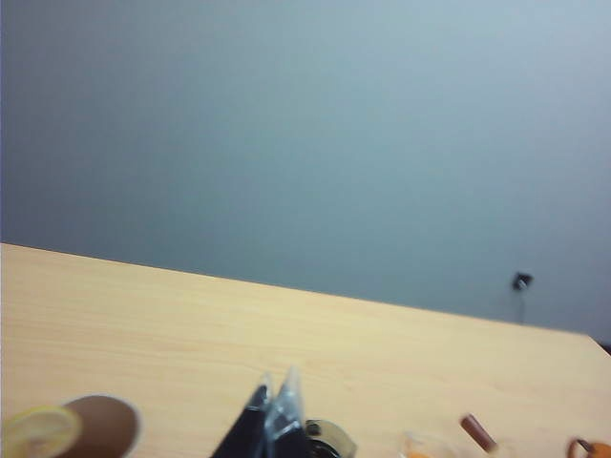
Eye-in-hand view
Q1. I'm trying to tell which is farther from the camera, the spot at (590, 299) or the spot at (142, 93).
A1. the spot at (590, 299)

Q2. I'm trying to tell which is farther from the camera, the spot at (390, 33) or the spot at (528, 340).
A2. the spot at (390, 33)

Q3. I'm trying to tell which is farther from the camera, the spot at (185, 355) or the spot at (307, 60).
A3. the spot at (307, 60)

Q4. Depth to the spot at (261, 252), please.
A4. 172 centimetres

